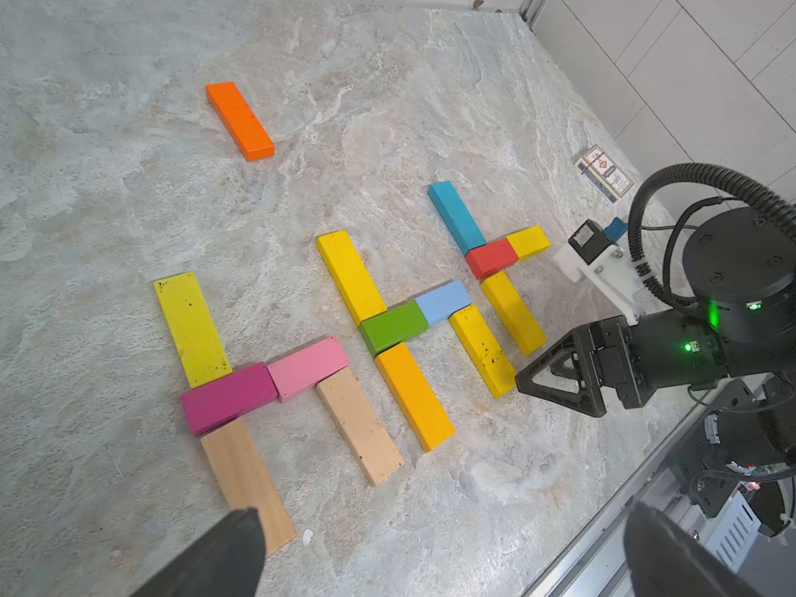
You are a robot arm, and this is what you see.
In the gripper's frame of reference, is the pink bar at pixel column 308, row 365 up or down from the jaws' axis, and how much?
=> Down by 10.2 cm
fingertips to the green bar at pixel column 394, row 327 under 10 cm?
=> No
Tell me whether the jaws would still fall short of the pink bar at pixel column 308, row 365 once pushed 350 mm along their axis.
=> No
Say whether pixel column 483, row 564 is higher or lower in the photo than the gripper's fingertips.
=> Lower
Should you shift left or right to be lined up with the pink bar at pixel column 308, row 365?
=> left
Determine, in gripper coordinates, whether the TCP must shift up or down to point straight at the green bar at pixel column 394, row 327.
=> Down
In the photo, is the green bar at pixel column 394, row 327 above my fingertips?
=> Yes
